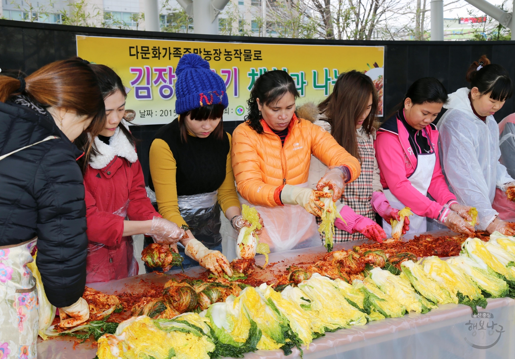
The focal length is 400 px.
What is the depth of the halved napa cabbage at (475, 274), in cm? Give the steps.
Edge pixels: (451, 258), (506, 294)
True span ~ 34.5 cm
Span in the image = sqrt((506 - 451)**2 + (294 - 258)**2) = 66 px
Distance = focal length * true span / span in the image = 400 * 34.5 / 66 = 209.1 cm
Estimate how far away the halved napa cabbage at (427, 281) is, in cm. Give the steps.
Edge pixels: (401, 263), (447, 303)
True span ~ 29.8 cm
Span in the image = sqrt((447 - 401)**2 + (303 - 263)**2) = 61 px
Distance = focal length * true span / span in the image = 400 * 29.8 / 61 = 195.4 cm
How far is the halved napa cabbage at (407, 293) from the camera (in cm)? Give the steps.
Edge pixels: (373, 269), (427, 312)
True span ~ 32.8 cm
Span in the image = sqrt((427 - 373)**2 + (312 - 269)**2) = 69 px
Distance = focal length * true span / span in the image = 400 * 32.8 / 69 = 190.1 cm
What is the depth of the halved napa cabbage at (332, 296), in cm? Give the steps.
Edge pixels: (313, 273), (363, 324)
True span ~ 31.6 cm
Span in the image = sqrt((363 - 313)**2 + (324 - 273)**2) = 71 px
Distance = focal length * true span / span in the image = 400 * 31.6 / 71 = 178.0 cm
